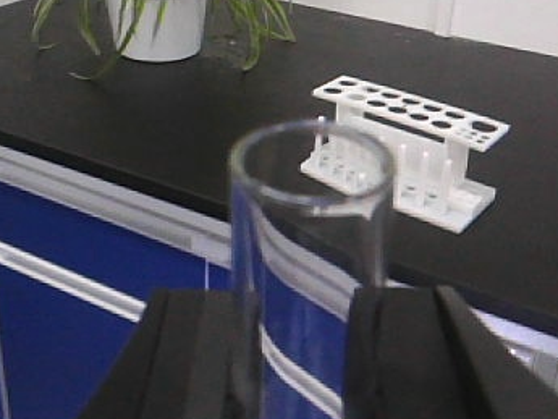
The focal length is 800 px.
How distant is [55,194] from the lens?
1072mm

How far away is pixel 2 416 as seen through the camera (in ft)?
4.54

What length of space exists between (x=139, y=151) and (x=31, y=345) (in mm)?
431

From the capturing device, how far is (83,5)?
1.39m

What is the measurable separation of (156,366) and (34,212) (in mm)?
1064

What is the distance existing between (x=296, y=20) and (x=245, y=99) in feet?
1.28

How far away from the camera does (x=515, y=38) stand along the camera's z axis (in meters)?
1.39

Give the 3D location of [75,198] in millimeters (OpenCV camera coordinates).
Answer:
(-266, -15, 1056)

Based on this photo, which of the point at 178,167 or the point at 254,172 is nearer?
the point at 254,172

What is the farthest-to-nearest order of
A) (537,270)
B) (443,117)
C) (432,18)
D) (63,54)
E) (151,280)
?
(432,18)
(63,54)
(151,280)
(443,117)
(537,270)

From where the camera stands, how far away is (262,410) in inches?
3.97

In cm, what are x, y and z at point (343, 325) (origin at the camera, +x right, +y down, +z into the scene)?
(0.8, 1.4, 9.8)

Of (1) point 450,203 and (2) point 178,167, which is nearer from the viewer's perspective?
(1) point 450,203

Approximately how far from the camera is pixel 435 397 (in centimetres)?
9.7

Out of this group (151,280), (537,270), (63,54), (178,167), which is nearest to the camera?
(537,270)

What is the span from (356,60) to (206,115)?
1.091ft

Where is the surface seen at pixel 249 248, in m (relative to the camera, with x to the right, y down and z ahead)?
(-0.004, 0.005, 0.106)

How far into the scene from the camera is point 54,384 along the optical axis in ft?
4.17

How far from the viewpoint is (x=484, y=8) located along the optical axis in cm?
139.6

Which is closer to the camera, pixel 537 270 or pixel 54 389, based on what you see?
pixel 537 270

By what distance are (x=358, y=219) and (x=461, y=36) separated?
4.636 ft

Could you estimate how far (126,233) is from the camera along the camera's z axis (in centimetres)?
104.3

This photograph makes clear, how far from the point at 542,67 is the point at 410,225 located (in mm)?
592
